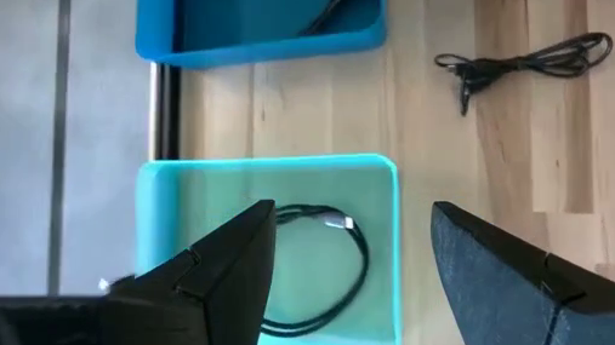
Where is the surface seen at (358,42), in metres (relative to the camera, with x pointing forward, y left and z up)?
(0.347, -0.046, 0.117)

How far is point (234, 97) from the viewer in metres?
0.43

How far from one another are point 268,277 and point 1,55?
2.52 metres

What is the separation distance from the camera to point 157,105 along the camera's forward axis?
0.45 meters

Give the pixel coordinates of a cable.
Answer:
[325, 270]

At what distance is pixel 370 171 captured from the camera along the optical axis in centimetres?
37.5

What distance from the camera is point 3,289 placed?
1883 millimetres

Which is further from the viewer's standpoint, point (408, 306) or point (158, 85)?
point (158, 85)

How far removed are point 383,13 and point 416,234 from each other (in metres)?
0.20

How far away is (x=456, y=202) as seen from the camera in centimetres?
34.7

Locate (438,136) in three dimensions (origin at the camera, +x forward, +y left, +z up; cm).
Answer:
(35.5, -12.0, 3.3)

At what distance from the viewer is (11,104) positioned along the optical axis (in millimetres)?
1949

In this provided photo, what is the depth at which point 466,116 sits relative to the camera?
1.135 feet

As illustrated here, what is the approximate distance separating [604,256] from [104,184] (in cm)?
175.2

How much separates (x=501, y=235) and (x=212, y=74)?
412 millimetres

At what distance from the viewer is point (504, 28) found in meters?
0.34

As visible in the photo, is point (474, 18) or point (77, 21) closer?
point (474, 18)

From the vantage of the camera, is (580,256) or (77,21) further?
(77,21)
